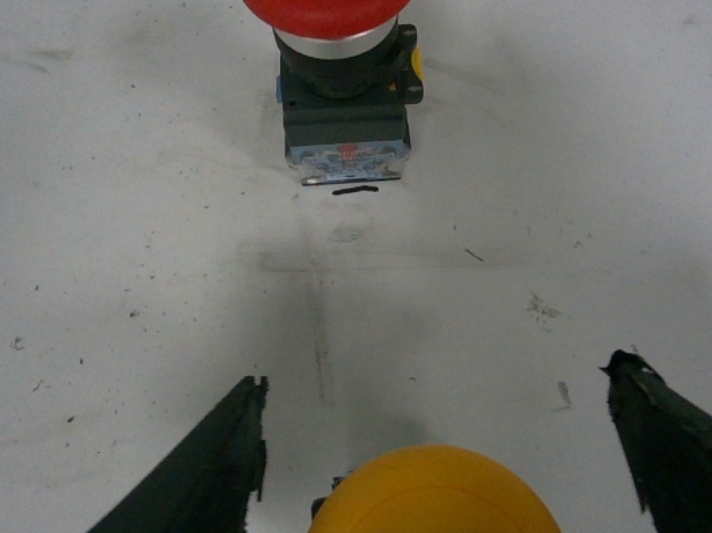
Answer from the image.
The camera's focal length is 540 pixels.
- Estimate the distance that separates the surface at <96, 501> and the surface at <252, 414>.
1. 8.4 cm
2. 15.1 cm
3. 4.7 cm
- 1
- So which is further, the surface at <122, 375> or the surface at <252, 414>?
1. the surface at <252, 414>
2. the surface at <122, 375>
- 2
- So how far away from us is the surface at <10, 397> in this picture?
1. 11.2 cm
2. 15.8 cm
- 2
